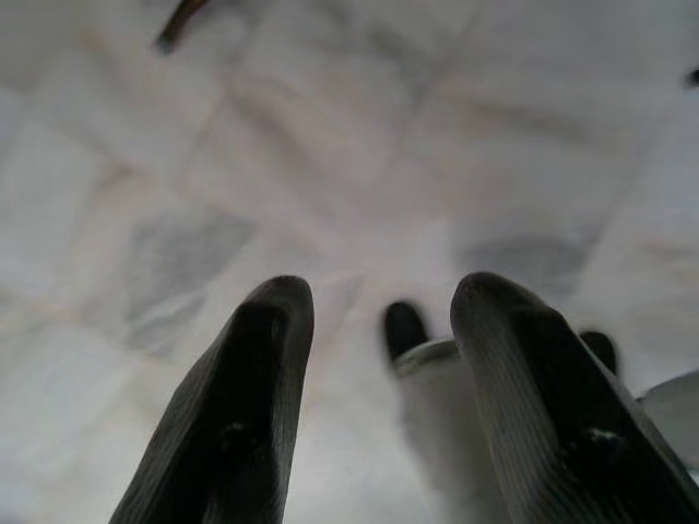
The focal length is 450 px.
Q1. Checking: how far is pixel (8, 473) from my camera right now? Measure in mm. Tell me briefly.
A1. Approximately 694 mm.

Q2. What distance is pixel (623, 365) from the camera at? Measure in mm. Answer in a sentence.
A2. I'd say 645 mm.

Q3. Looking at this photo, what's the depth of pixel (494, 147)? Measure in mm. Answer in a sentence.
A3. It's 749 mm away.

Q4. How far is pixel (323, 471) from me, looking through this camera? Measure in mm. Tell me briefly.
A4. Somewhere near 647 mm.

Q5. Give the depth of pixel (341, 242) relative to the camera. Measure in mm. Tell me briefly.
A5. Looks like 677 mm.

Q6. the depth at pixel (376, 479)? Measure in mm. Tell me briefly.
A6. 641 mm or so.

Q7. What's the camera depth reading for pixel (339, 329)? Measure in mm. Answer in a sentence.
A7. The camera is 661 mm from pixel (339, 329).

